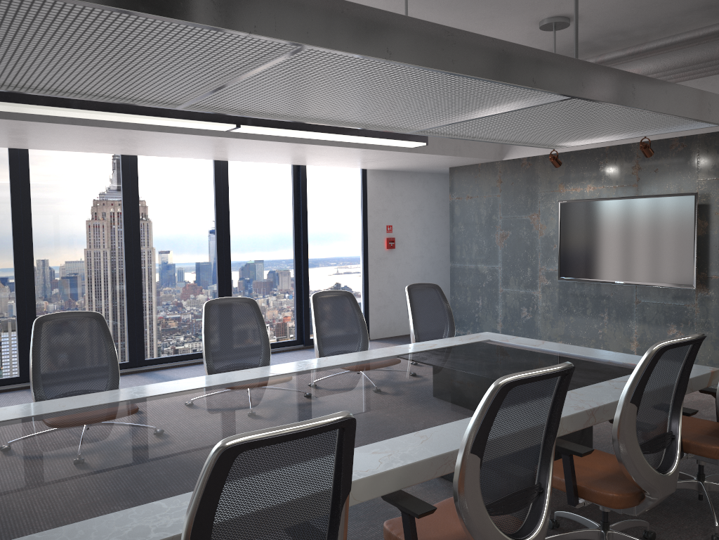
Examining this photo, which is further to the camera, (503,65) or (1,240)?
(1,240)

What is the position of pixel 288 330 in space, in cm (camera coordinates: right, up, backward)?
(-99, -84, -868)

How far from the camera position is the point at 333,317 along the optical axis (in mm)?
4763

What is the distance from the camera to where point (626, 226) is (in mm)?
6745

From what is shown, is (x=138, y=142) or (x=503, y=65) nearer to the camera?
(x=503, y=65)

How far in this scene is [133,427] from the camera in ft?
9.31

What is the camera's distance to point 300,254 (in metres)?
8.72

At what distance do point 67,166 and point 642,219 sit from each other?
629 centimetres

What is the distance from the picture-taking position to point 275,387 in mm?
3521

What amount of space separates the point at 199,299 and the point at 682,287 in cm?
552

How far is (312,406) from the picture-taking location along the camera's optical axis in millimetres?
3122

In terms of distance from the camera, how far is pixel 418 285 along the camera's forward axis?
542 cm

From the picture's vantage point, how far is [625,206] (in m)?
6.74

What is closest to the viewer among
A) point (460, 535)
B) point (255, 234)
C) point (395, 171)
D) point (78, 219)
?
point (460, 535)

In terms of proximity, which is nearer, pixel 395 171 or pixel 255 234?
pixel 255 234

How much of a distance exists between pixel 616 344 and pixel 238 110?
17.5ft

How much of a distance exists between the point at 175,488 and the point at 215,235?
6.09 m

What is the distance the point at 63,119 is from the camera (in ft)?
16.7

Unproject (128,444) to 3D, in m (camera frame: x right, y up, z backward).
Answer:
(-0.97, -0.73, -2.61)

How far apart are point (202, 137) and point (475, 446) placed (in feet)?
15.4

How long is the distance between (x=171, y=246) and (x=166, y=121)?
3.29m

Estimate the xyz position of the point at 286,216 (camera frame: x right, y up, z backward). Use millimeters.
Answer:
(-1012, 741, -8589)

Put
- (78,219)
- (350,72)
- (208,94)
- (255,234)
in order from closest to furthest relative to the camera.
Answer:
(350,72), (208,94), (78,219), (255,234)
